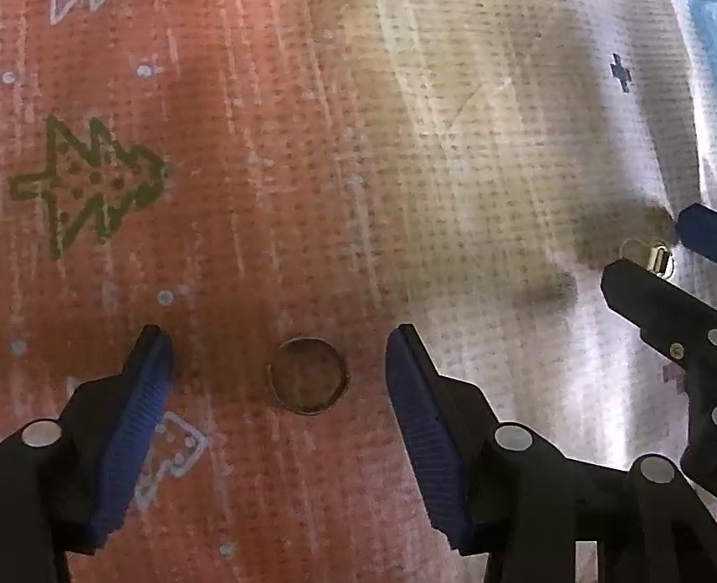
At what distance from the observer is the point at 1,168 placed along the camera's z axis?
0.344 feet

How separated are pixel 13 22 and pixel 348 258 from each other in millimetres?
118

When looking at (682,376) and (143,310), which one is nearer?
(143,310)

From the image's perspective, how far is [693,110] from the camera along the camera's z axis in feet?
0.606

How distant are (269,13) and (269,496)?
0.435 feet

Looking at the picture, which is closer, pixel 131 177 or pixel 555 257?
pixel 131 177

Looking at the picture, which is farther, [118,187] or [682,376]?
[682,376]

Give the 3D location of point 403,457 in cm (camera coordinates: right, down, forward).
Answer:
(1.3, 4.5, 13.4)

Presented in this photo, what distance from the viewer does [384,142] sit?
13.9 cm

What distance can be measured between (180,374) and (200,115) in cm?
6.7

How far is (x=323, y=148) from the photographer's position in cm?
13.3

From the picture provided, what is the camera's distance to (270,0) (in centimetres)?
13.2

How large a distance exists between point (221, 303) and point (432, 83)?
0.089m

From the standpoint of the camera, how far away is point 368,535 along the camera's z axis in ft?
0.427

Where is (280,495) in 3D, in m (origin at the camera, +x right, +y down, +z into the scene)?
(-0.018, 0.053, 0.123)

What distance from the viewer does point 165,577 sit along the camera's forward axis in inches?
4.42

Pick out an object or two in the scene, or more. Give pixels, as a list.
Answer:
- thin gold ring (308, 375)
- gold rings (656, 257)

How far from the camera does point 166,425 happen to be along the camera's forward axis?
0.116 m
